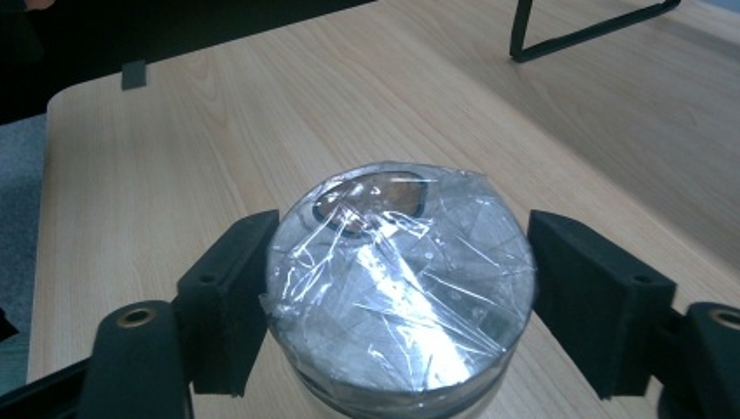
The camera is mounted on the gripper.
Which has the larger distance to the camera, the surface at (198, 351) or the surface at (126, 199)?
the surface at (126, 199)
What distance separates the surface at (390, 250) from the surface at (582, 157)? Write numbers in words.
twenty-eight centimetres
Along the viewing direction, how far away is the surface at (582, 157)? Write numbers in words.
thirty centimetres
Say the depth of the surface at (124, 191). Write numbers in words.
thirty centimetres
How far off is the surface at (390, 250) from whoever took this picture? Write numbers in words.
eight centimetres
Depth reading at the surface at (594, 322)? Write numbers in words.
seven centimetres
